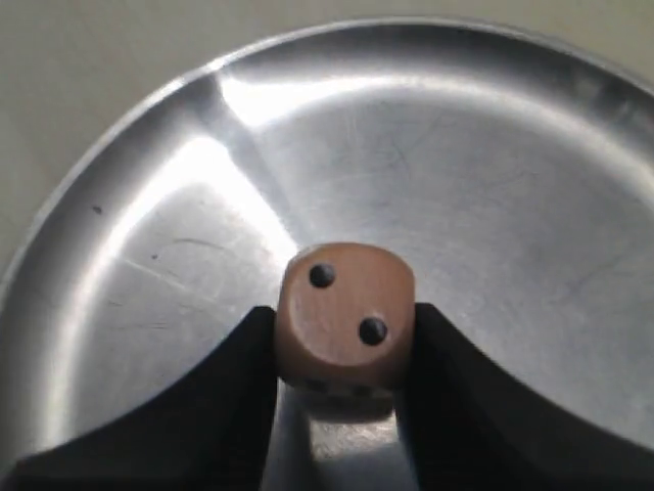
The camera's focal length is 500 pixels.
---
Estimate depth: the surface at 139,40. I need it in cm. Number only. 21.6
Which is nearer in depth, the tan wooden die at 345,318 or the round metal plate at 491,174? tan wooden die
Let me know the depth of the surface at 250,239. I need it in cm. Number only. 16.2
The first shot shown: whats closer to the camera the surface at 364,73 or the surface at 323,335 surface at 323,335
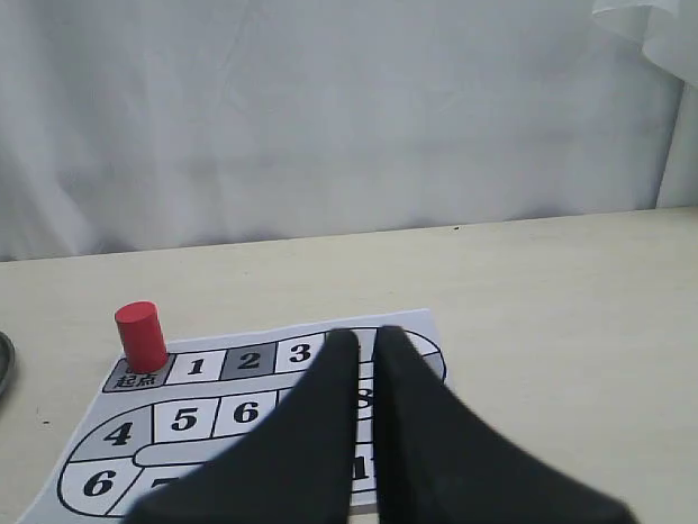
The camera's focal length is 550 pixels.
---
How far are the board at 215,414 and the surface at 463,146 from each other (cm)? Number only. 44.4
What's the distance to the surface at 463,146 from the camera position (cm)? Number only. 69.7
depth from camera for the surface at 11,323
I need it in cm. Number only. 60.0
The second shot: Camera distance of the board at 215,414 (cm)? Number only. 44.4
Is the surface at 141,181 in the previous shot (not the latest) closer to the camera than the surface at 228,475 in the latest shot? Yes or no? no
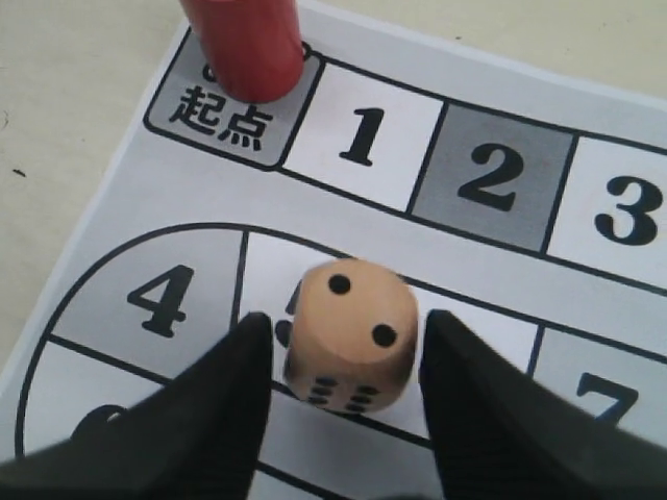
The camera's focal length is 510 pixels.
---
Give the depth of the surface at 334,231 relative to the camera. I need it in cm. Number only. 17.3
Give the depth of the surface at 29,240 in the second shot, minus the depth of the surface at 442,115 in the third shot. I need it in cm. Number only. 55.8
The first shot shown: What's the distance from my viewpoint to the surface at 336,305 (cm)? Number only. 10.3
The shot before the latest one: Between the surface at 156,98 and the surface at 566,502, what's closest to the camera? surface at 566,502
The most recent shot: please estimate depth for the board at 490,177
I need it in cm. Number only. 17.7
